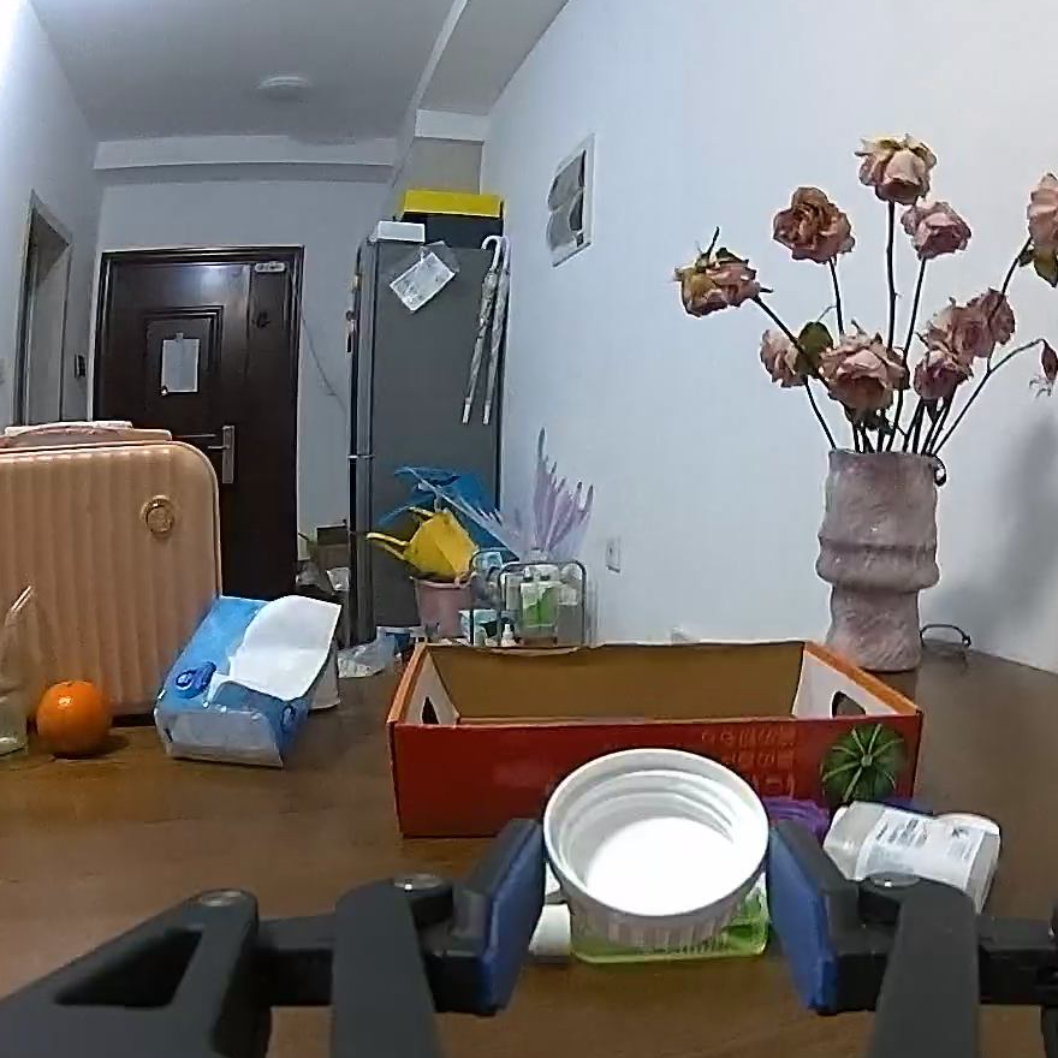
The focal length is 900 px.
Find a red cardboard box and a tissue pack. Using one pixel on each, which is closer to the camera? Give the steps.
Red cardboard box: pixel (504, 782), depth ≈ 50.9 cm
Tissue pack: pixel (244, 681), depth ≈ 60.5 cm
Comparison: 50.9 < 60.5
Answer: red cardboard box
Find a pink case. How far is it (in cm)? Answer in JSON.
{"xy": [58, 566], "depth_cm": 61.9}
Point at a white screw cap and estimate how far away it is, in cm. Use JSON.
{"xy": [655, 857], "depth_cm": 15.5}
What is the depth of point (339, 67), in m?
3.203
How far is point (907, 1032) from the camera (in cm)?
7.0
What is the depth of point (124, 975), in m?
0.076
